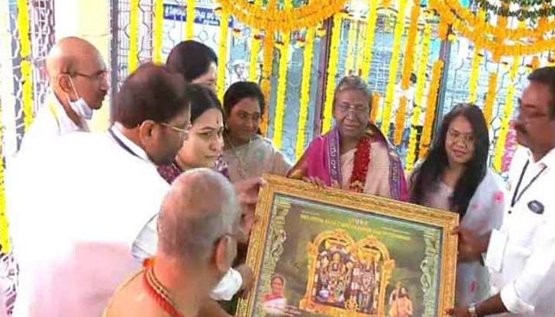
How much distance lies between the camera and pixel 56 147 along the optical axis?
216 centimetres

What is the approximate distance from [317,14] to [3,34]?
214 centimetres

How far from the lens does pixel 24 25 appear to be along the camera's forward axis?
13.1 feet

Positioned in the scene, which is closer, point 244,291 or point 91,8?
point 244,291

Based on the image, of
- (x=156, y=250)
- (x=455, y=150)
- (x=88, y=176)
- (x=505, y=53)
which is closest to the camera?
(x=156, y=250)

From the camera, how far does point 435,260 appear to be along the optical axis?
8.27ft

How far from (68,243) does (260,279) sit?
79cm

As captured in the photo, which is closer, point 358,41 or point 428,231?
point 428,231

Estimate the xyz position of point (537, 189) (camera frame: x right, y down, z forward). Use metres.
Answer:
(1.06, 0.13, 2.49)

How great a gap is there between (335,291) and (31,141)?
4.91 ft

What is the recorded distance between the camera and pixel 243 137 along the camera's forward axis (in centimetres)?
320

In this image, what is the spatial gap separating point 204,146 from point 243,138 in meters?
0.70

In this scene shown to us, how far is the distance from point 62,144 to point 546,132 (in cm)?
187

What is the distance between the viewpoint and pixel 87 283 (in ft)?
6.74

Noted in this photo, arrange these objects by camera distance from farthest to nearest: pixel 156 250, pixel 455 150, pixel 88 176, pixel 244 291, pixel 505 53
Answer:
1. pixel 505 53
2. pixel 455 150
3. pixel 244 291
4. pixel 88 176
5. pixel 156 250

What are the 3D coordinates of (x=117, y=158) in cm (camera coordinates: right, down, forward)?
(-52, 0, 197)

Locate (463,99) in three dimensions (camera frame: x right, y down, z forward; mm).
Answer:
(1411, -445, 4607)

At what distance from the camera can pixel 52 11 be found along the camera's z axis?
4305 mm

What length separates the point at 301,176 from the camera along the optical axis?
3161mm

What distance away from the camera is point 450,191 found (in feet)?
10.1

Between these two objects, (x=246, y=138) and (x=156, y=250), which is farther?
(x=246, y=138)

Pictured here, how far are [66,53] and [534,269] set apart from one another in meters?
2.20

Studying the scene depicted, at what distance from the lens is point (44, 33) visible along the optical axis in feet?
14.0
